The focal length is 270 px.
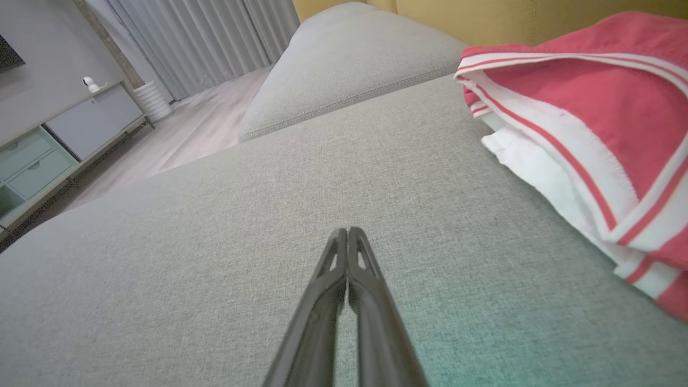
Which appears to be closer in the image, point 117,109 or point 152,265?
point 152,265

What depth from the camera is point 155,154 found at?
1.928 m

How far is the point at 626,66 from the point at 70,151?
2.713 metres

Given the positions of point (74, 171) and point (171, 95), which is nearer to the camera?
point (74, 171)

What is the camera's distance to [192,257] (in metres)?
0.209

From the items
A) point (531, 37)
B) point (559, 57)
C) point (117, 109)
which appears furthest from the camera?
point (117, 109)

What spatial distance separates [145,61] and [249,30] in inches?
53.83

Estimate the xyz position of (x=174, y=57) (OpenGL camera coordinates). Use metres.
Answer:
(-2.080, 1.929, -3.170)

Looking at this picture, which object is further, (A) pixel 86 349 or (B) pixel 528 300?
(A) pixel 86 349

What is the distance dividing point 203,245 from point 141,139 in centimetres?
300.5

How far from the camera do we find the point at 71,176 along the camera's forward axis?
1.920 m

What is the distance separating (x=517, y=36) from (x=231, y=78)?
12.038 feet

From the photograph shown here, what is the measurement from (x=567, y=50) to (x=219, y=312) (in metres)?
0.280

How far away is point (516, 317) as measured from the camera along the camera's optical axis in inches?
4.66

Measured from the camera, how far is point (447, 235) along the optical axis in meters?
0.156

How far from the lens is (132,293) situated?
20.2 cm

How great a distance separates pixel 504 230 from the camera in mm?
148

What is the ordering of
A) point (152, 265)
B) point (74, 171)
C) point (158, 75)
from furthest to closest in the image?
point (158, 75) → point (74, 171) → point (152, 265)

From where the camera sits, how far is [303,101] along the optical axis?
0.551 metres

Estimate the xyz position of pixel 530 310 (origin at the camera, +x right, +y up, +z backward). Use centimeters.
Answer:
(8.4, -4.3, -11.8)

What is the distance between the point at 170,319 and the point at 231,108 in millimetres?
2383

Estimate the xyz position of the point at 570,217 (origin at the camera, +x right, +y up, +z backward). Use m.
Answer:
(0.115, -0.001, -0.133)

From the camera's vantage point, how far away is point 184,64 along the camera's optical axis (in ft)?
10.563
